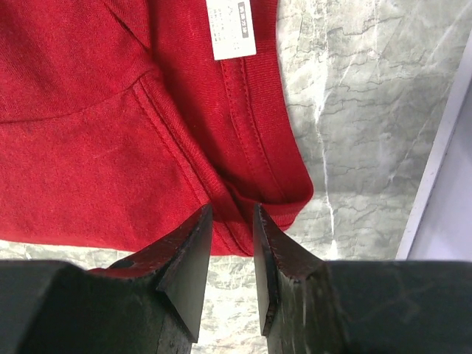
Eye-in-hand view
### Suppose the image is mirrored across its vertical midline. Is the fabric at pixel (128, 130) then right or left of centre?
Right

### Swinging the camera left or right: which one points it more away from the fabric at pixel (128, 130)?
Right

